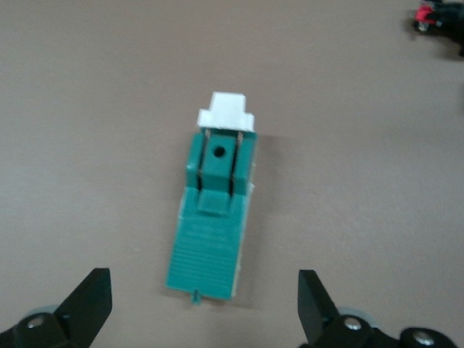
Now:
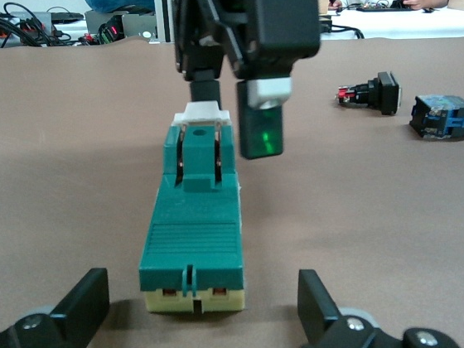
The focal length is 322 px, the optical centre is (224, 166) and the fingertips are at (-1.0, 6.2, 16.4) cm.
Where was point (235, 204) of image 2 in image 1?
[237, 234]
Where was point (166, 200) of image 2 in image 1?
[187, 220]
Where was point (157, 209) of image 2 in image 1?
[180, 230]
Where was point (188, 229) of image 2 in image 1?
[199, 256]
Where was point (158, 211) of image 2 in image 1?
[180, 232]
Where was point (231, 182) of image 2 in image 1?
[238, 207]
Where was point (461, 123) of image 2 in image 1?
out of view
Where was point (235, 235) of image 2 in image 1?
[232, 269]
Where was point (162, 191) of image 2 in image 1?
[185, 208]
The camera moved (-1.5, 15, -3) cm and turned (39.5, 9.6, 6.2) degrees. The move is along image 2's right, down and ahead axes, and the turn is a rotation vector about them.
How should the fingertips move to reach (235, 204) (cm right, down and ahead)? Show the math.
In image 1: (237, 234)
Lens distortion: small
With the camera's turn undone = (237, 234) rotated by (-39.5, -9.6, -6.2) degrees = (201, 572)
Parallax in y = 572 - 204 = 368 px
Pixels from centre = 572 - 166 = 406 px
Depth = (focal length · move down - pixels from centre · move ahead) / parallax = (322 · 15 - 406 · (-3)) / 368 = (4830 - (-1218)) / 368 = 6048 / 368 = 16.4 cm
Right of the camera = (x - centre x) · depth / focal length = (235 - 224) · 16.4 / 322 = 0.6 cm
Down from the camera = (y - centre y) · depth / focal length = (204 - 166) · 16.4 / 322 = 1.9 cm
Offset = (right, down, depth) - fingertips = (0.6, 1.9, 16.4) - (-1.0, 6.2, 16.4) = (1.6, -4.3, 0.0) cm
Between the fingers? no
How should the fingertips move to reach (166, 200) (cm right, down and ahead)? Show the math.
In image 1: (187, 220)
Lens distortion: small
With the camera's turn undone = (187, 220) rotated by (-39.5, -9.6, -6.2) degrees = (120, 560)
Parallax in y = 560 - 200 = 360 px
Pixels from centre = 560 - 166 = 394 px
Depth = (focal length · move down - pixels from centre · move ahead) / parallax = (322 · 15 - 394 · (-3)) / 360 = (4830 - (-1182)) / 360 = 6012 / 360 = 16.7 cm
Right of the camera = (x - centre x) · depth / focal length = (166 - 224) · 16.7 / 322 = -3.0 cm
Down from the camera = (y - centre y) · depth / focal length = (200 - 166) · 16.7 / 322 = 1.8 cm
Offset = (right, down, depth) - fingertips = (-3.0, 1.8, 16.7) - (-1.0, 6.2, 16.4) = (-2.0, -4.4, 0.3) cm
Between the fingers? no
